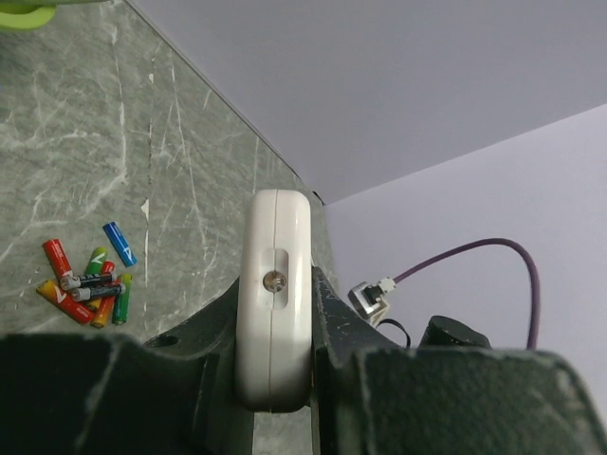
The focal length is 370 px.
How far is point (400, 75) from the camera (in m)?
0.69
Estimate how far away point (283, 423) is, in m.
0.06
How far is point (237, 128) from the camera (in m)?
0.67
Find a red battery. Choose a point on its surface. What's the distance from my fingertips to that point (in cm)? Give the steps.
Where the fingertips would meet: pixel (287, 274), depth ≈ 14.9 cm
Red battery: pixel (53, 248), depth ≈ 27.5 cm
Forward = object depth - fingertip depth = 27.5 - 14.9 = 12.6 cm
Right of the fingertips ≈ -18.0 cm
Down from the fingertips ≈ -0.3 cm
Total distance = sqrt(forward^2 + right^2 + down^2) = sqrt(12.6^2 + (-18.0)^2 + (-0.3)^2) = 22.0 cm
